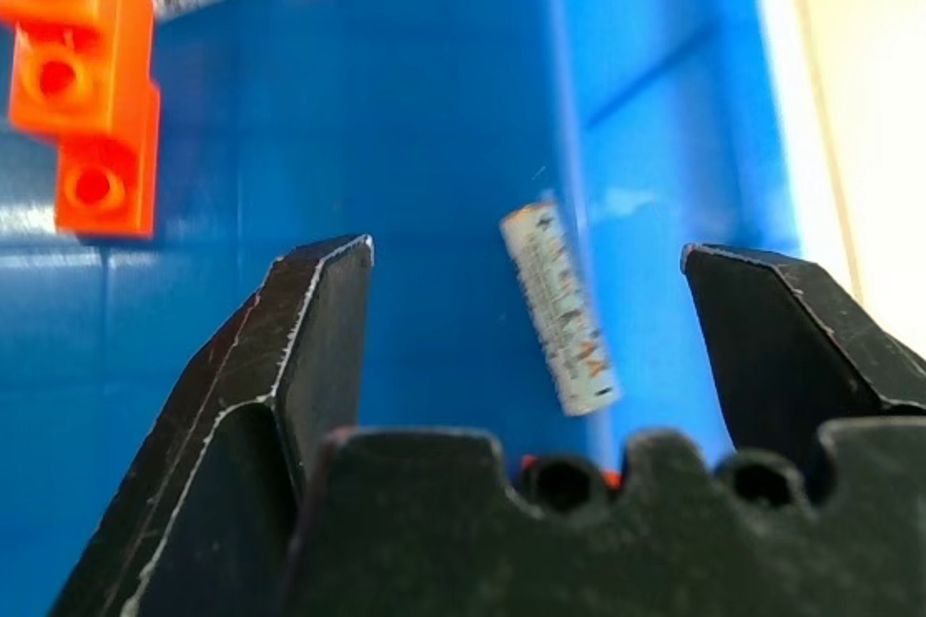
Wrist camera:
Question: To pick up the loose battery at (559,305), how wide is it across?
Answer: Approximately 0.013 m.

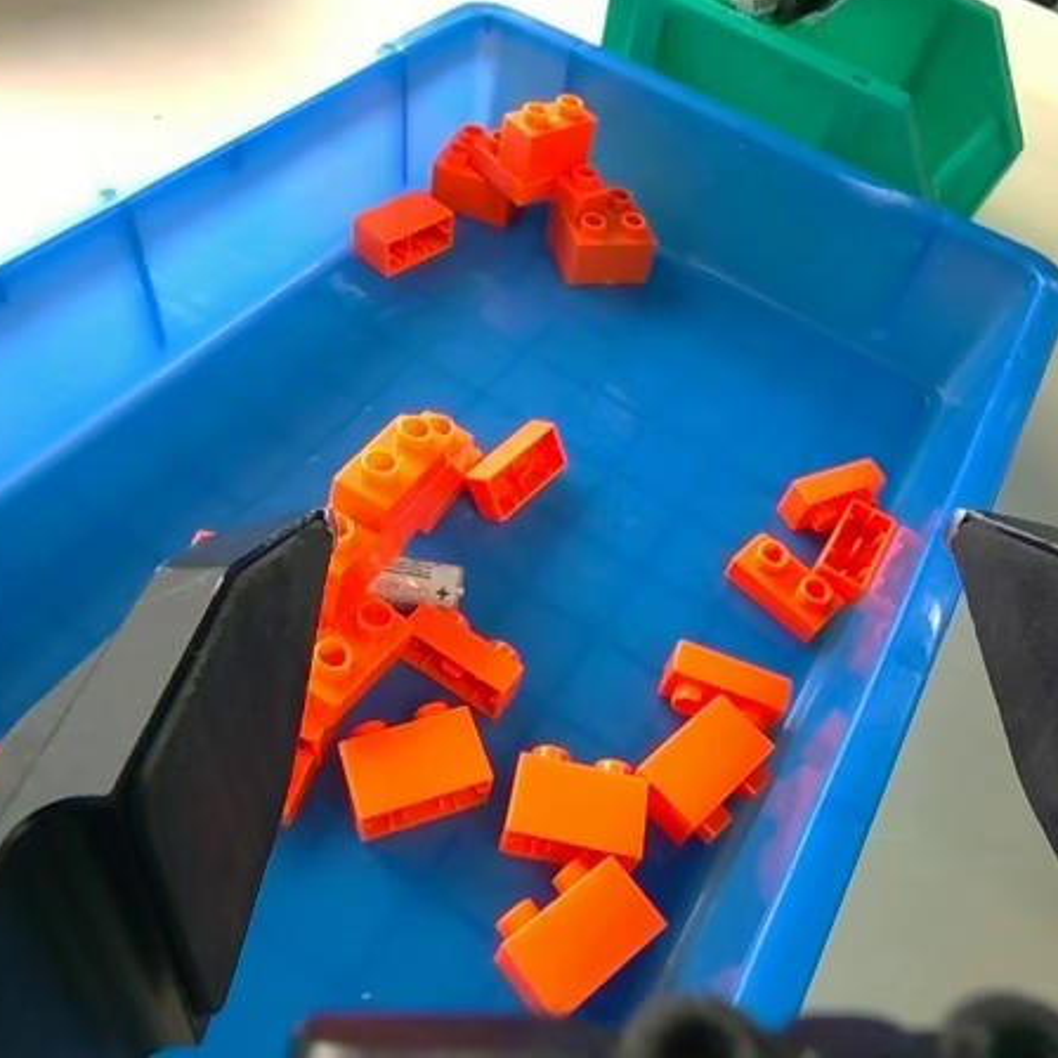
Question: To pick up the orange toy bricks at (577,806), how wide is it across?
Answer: Approximately 0.020 m.

